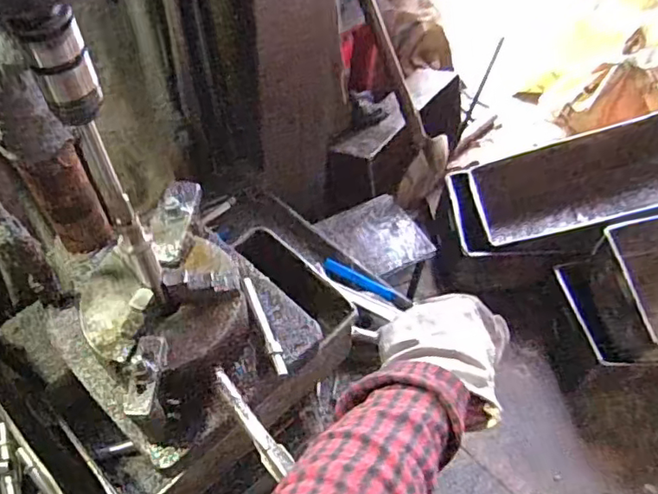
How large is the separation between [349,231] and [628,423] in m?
0.892

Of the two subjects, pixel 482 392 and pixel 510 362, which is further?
pixel 510 362

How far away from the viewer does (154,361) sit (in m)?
0.592

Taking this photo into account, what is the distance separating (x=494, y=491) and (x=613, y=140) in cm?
119.0

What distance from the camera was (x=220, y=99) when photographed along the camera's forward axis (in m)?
1.611

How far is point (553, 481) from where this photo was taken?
57.40 inches

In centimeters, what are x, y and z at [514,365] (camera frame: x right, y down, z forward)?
(51.7, 34.6, 165.7)

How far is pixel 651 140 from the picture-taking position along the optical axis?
1939 millimetres

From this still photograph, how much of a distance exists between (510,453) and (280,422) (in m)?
0.880

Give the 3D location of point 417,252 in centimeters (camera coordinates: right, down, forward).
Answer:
(23.1, 2.6, 160.8)

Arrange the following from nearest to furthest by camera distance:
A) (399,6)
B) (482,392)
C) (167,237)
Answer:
(482,392), (167,237), (399,6)

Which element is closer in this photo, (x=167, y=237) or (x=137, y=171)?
(x=167, y=237)

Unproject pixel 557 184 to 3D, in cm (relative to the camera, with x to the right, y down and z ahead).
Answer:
(76.4, -19.2, 210.5)

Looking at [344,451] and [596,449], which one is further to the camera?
[596,449]

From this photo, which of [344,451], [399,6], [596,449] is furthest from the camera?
[399,6]

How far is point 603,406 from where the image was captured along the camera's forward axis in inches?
61.71

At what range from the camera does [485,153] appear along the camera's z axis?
222.1cm

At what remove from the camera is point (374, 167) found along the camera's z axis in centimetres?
169.2

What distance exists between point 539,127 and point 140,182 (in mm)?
1468

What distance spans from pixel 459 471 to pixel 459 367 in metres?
1.054

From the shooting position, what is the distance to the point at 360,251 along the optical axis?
1547 mm

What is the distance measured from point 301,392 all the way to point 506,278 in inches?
38.16

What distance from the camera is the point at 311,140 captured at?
5.067 feet
